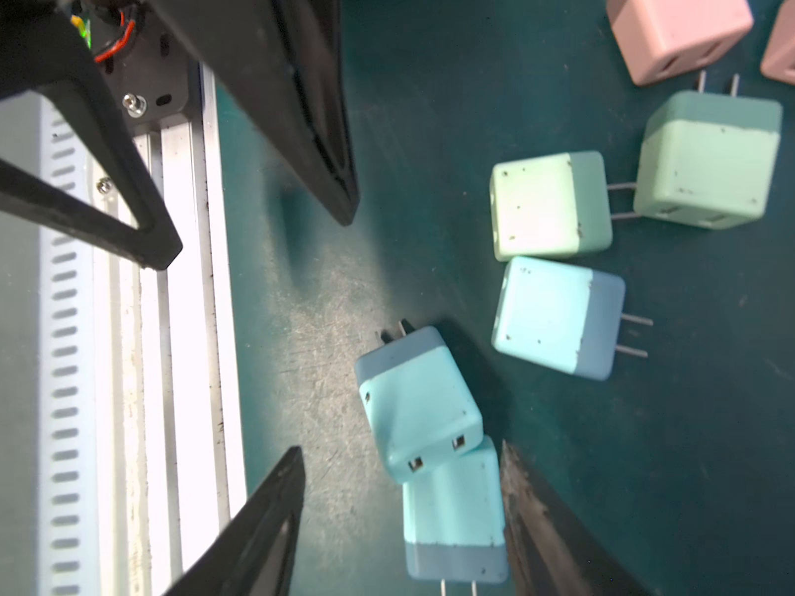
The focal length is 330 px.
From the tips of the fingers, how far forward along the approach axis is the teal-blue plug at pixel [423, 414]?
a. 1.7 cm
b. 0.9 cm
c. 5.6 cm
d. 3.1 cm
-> d.
